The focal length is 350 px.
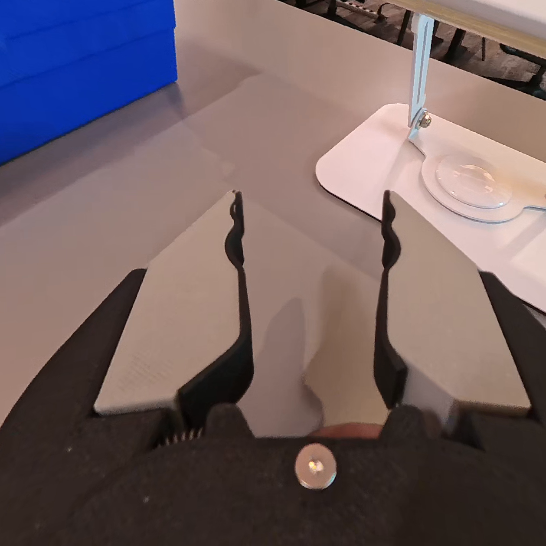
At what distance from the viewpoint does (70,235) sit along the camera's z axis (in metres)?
0.236

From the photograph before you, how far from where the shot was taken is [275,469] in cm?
5.4

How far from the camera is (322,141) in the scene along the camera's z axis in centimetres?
29.7

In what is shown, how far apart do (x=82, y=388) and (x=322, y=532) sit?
48 mm

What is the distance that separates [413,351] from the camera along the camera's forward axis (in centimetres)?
7.0

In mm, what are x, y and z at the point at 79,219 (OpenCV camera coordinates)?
(-124, -39, 243)

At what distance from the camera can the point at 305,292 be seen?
0.706 feet

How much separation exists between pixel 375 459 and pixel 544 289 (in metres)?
0.230

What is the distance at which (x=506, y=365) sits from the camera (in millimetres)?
66

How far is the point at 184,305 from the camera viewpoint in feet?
0.280

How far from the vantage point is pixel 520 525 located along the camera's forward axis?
0.046 metres

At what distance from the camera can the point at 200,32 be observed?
408mm

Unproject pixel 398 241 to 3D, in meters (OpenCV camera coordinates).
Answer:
(0.038, -0.010, 0.098)

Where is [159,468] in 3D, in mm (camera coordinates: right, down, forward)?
(-15, 26, 56)
